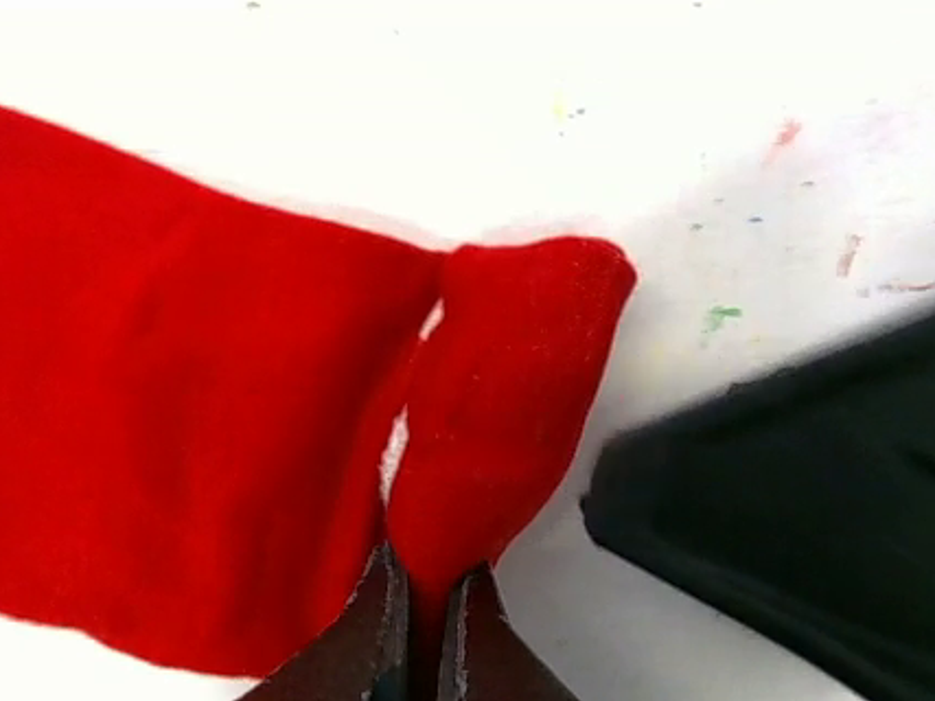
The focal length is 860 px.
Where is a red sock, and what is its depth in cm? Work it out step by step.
Location: (93, 388)
Opposite edges: (80, 626), (194, 185)
Span in the image = √((194 - 80)² + (626 - 185)²) = 455 px
Real span ≈ 8.0 cm
Depth = focal length × real span / span in the image = 860 × 8.0 / 455 = 15.1 cm
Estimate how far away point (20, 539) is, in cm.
14.8
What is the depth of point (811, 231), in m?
0.172
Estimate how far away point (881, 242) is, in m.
0.175
